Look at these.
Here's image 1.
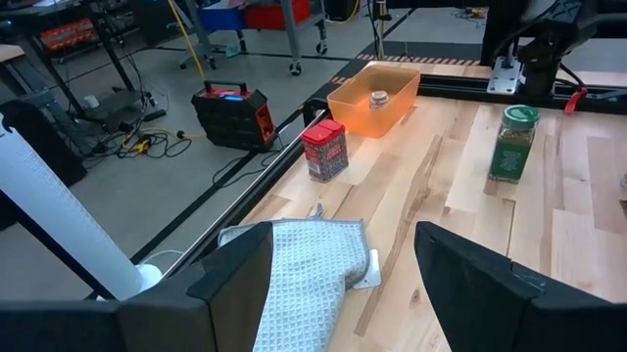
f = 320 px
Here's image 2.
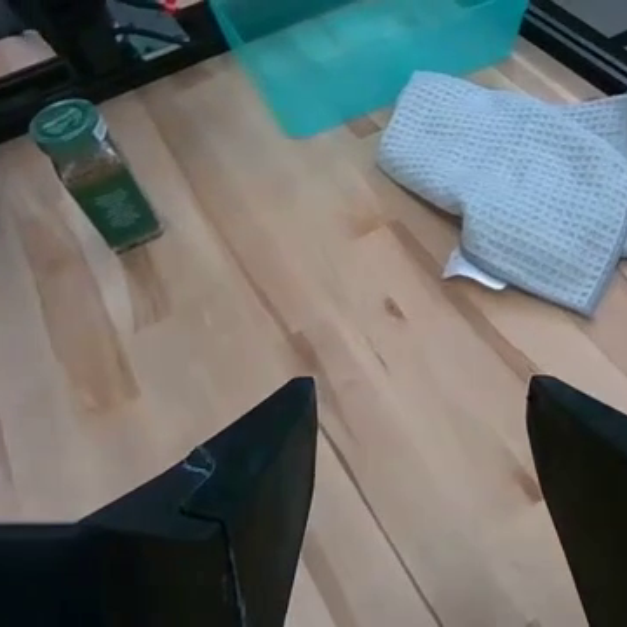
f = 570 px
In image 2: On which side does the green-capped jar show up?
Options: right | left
left
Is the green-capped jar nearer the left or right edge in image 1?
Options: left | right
right
